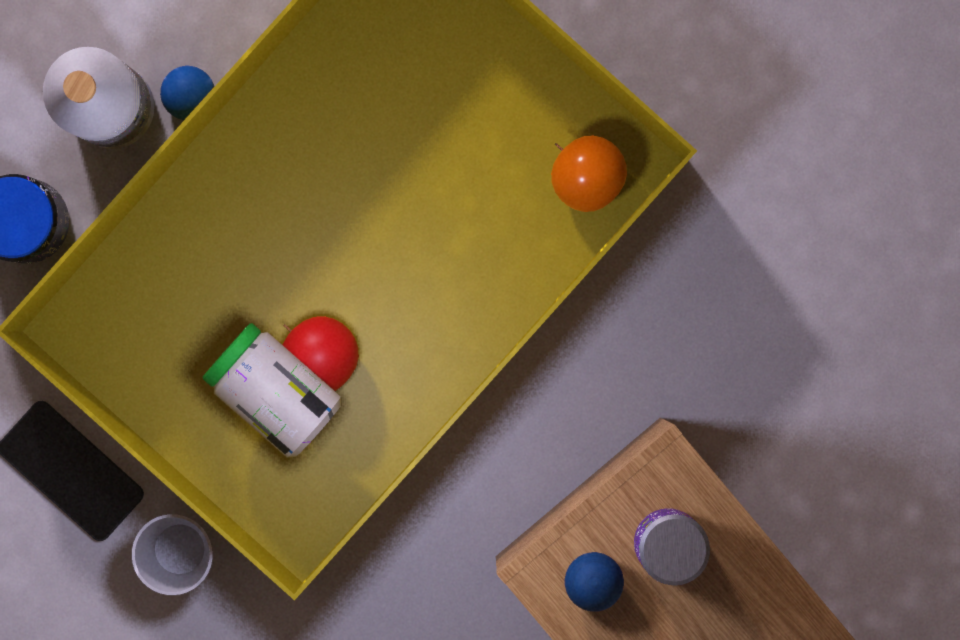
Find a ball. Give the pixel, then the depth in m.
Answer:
[594, 581], 3.405 m

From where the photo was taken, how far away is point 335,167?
3.74 metres

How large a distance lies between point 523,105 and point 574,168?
0.11m

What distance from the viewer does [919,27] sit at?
374.4 centimetres

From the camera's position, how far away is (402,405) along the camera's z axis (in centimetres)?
374.0

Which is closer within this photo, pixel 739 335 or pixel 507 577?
pixel 507 577

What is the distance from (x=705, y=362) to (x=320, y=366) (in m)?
0.41

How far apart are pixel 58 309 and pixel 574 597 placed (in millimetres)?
677

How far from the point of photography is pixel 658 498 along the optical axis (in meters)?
3.46

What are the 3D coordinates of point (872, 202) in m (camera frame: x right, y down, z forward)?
(0.409, -0.122, 3.744)

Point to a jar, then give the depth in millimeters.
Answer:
(272,391), 3595 millimeters

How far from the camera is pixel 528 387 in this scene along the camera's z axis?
3.74 meters

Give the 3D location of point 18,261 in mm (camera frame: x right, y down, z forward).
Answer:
(-466, -59, 3635)

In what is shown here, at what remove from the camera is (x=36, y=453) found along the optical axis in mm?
3735

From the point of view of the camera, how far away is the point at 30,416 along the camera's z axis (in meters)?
3.73

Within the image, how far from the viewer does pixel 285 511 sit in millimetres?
3740

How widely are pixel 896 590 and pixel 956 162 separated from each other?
0.45 metres

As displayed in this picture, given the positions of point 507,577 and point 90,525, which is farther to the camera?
point 90,525
